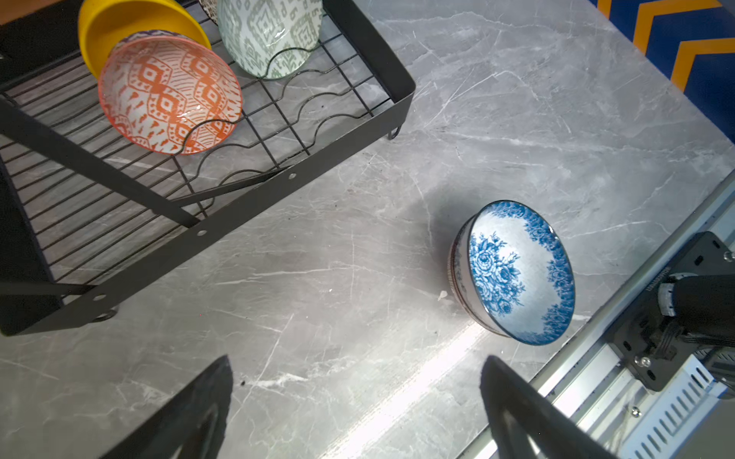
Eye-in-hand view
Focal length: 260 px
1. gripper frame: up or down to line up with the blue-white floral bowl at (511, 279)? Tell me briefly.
You'd move down.
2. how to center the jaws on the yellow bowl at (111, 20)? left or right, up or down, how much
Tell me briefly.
Move 21.3 centimeters to the left and 13.7 centimeters up.
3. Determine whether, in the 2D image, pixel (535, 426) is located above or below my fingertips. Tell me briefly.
Pixel (535, 426) appears below the fingertips in the 2D image.
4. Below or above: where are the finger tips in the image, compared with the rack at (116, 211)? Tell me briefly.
The finger tips appear below the rack at (116, 211) in the image.
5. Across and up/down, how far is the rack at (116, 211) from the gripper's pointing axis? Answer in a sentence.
Move the gripper 26.9 centimeters to the left and 2.9 centimeters down.
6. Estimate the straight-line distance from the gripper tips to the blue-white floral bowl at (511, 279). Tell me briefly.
Looks like 24.1 centimeters.
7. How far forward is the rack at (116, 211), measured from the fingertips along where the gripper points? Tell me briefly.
20.6 centimeters from the fingertips.
